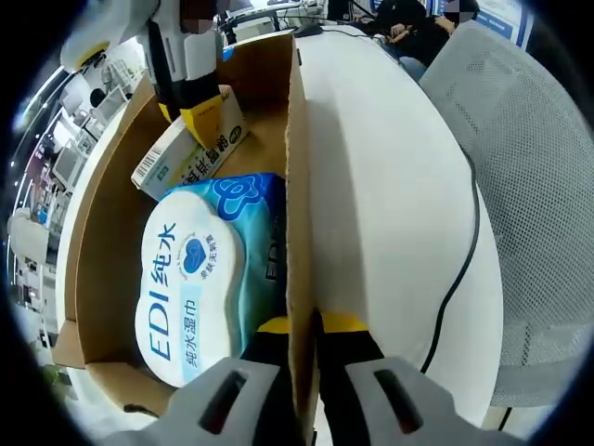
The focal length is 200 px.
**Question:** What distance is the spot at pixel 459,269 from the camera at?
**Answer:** 4.5 in

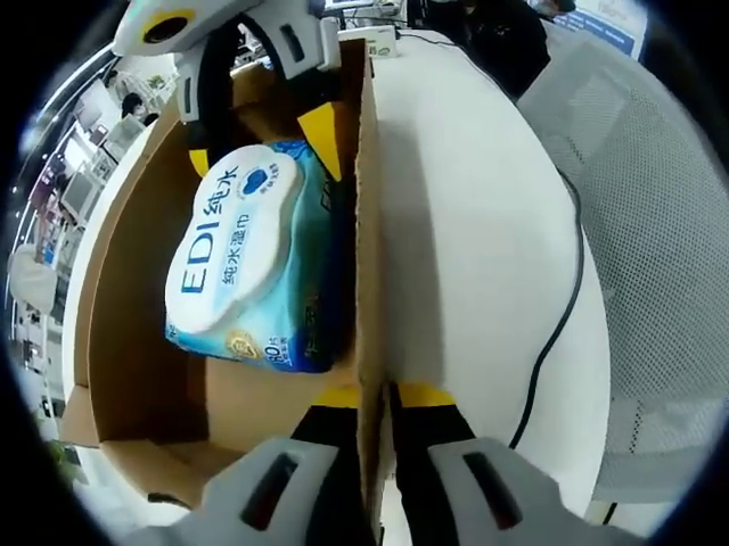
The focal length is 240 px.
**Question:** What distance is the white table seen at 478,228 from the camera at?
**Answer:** 5.8 in

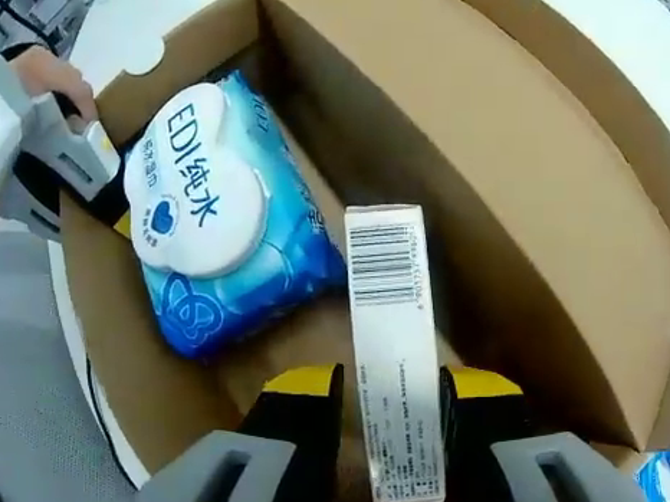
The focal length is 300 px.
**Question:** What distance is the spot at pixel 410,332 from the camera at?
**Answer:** 3.7 in

